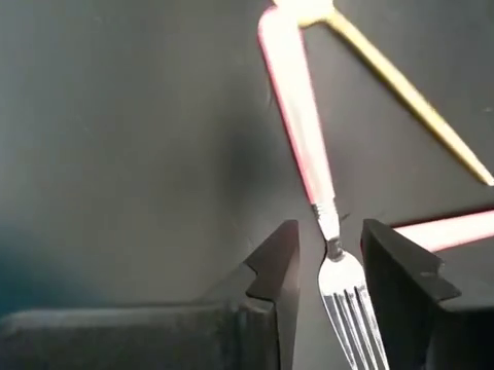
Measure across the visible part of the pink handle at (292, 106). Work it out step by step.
Actual size ≈ 1.8 cm
Opposite edges: (281, 110), (314, 100)
Apparent size = √((314 − 281)² + (110 − 100)²) = 34 px
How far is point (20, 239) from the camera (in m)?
0.164
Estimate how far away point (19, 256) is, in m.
0.165
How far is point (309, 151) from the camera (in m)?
0.171
